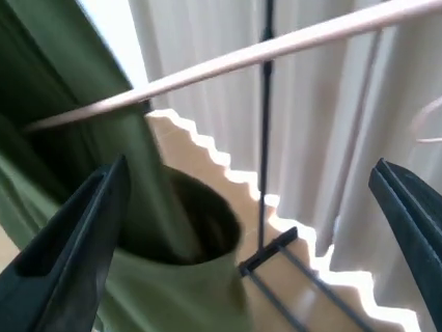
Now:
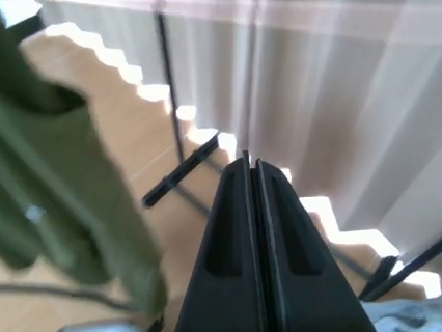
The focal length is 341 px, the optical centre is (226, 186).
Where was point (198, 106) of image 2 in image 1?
[283, 197]
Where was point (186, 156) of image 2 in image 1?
[265, 242]
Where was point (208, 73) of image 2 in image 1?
[298, 170]
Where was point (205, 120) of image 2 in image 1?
[288, 211]
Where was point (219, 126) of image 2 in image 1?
[300, 219]
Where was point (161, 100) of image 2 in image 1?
[245, 182]
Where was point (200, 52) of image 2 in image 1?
[294, 151]
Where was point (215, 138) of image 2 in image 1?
[294, 230]
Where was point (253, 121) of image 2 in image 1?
[339, 221]
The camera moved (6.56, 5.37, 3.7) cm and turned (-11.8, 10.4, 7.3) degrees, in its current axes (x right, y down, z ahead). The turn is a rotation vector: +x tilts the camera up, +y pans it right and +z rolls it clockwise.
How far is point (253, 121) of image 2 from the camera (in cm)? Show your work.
Match in image 1: (339, 221)
Lens distortion: small
Without the rotation = (339, 221) rotated by (11.8, -10.4, -7.3) degrees = (273, 140)
Shift in x = 273 − 253 = 20 px
Pixels from centre = 273 − 226 = 47 px
Depth = (focal length × move right − pixels from centre × move ahead) / shift = (341 × 6.56 − 47 × 3.7) / 20 = (2236.96 − 173.9) / 20 = 2063.06 / 20 = 103.2 cm
